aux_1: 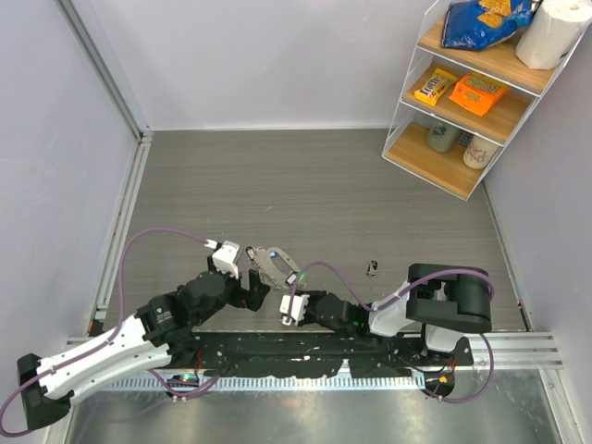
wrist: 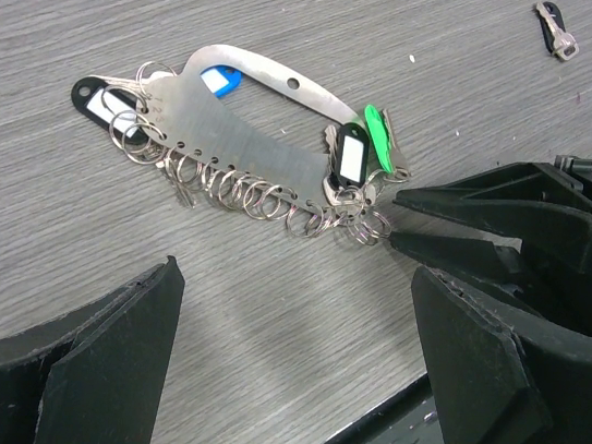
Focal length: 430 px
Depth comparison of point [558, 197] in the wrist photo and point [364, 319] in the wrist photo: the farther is point [364, 319] in the wrist photo.
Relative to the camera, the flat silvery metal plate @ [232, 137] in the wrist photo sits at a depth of 0.249 m.
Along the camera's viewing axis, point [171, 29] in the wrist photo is 0.259 m out.
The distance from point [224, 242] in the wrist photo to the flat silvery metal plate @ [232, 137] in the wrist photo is 0.061 m.
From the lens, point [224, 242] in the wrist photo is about 0.244 m away.
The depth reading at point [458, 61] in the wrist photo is 0.310 m.
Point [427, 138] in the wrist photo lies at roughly 0.291 m from the camera.
